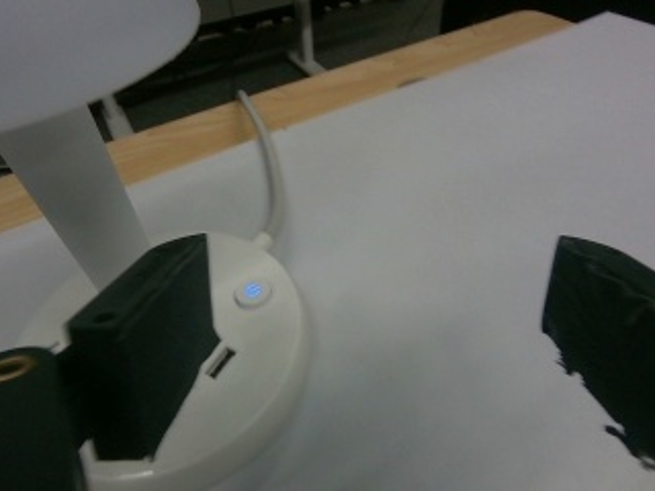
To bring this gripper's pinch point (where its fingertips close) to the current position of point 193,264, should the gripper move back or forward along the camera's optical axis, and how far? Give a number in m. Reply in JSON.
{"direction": "back", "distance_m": 0.023}

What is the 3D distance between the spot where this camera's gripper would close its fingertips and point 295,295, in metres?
0.084

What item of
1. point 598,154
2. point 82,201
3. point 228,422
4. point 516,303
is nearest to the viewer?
point 82,201

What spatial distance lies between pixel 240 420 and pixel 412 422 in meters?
0.070

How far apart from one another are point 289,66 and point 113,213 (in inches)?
70.78

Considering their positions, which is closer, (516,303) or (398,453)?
(398,453)

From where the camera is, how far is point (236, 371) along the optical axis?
168 millimetres

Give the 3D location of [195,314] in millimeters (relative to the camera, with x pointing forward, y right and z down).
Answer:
(90, -26, 14)

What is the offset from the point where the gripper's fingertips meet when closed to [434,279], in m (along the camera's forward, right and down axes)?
(0.118, 0.044, 0.010)

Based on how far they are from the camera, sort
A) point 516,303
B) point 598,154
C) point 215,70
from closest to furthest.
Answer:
point 516,303 < point 598,154 < point 215,70

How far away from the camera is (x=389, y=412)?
184 millimetres

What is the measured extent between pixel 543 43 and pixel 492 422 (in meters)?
0.386

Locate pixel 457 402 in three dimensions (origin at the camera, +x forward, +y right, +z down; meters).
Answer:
(0.186, 0.055, 0.066)

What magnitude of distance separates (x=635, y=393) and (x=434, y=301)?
15.2 centimetres

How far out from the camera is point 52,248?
259 mm

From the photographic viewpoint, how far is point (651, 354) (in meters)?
0.066

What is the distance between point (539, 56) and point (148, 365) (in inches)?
17.50

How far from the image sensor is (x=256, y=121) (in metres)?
0.330

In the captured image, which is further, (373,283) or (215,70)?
(215,70)

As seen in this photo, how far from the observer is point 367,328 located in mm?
213

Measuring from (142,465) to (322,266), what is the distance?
125 mm

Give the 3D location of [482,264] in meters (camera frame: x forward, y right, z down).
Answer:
(0.236, 0.083, 0.010)

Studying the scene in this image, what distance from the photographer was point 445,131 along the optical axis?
32.5 cm

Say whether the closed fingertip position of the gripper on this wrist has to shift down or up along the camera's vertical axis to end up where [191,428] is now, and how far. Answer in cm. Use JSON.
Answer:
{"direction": "down", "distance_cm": 5.6}

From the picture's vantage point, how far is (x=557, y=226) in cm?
25.4

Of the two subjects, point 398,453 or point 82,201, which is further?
point 398,453

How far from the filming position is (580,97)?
35.2 centimetres
